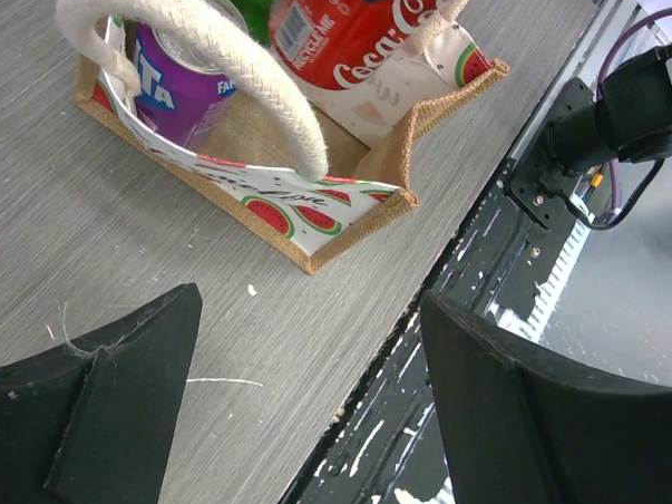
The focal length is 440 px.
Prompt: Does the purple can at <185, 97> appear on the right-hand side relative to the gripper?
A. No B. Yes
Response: A

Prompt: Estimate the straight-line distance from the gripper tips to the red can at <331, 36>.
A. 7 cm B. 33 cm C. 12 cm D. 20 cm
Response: C

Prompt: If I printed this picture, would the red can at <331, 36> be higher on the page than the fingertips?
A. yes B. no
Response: A

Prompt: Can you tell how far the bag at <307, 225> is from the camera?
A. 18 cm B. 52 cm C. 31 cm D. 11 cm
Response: C

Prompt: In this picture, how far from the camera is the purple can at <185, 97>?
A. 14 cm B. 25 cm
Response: B

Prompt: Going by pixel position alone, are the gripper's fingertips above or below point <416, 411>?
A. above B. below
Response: A

